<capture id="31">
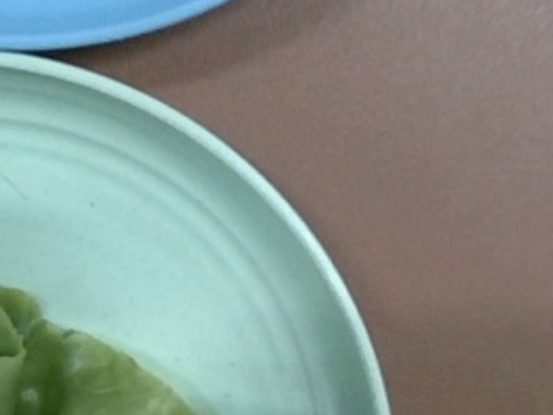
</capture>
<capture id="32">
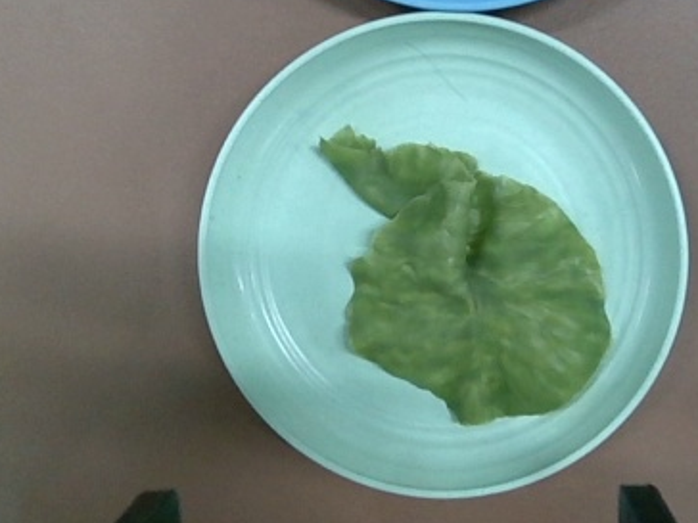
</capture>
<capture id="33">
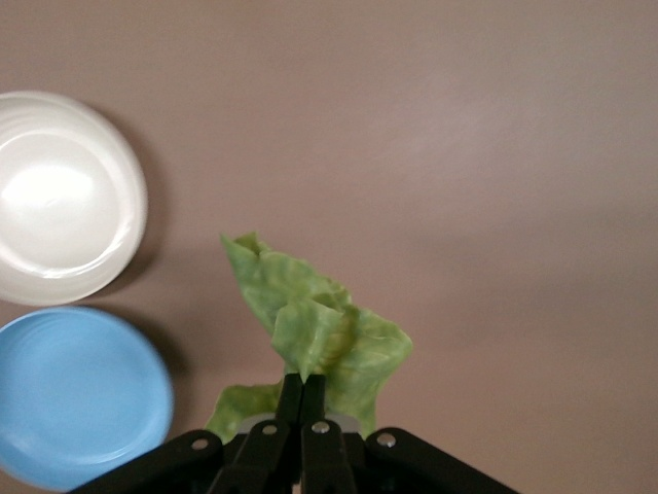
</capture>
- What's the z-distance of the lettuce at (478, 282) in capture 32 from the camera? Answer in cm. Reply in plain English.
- 30.6cm from the camera.
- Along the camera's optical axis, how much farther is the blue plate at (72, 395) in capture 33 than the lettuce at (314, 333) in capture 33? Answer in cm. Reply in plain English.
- Something like 26.1cm.
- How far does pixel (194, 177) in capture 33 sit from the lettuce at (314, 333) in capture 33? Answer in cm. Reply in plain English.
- Approximately 28.7cm.
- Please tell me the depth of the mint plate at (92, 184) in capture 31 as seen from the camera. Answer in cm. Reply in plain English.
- The camera is 18.8cm from the mint plate at (92, 184) in capture 31.
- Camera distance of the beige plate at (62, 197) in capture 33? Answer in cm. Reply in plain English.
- I'd estimate 38.8cm.
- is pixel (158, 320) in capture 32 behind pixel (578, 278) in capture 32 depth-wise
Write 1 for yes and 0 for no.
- 1
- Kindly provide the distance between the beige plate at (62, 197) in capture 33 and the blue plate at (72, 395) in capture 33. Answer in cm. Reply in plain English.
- Close to 20.8cm.
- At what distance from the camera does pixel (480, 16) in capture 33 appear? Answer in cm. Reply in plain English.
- Close to 37.9cm.
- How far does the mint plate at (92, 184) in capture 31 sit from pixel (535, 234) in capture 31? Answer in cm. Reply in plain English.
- Approximately 11.0cm.
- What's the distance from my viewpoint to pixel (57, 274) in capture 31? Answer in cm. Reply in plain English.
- Roughly 19.3cm from the viewpoint.
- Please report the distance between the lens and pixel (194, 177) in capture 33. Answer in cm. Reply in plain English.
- 39.0cm.
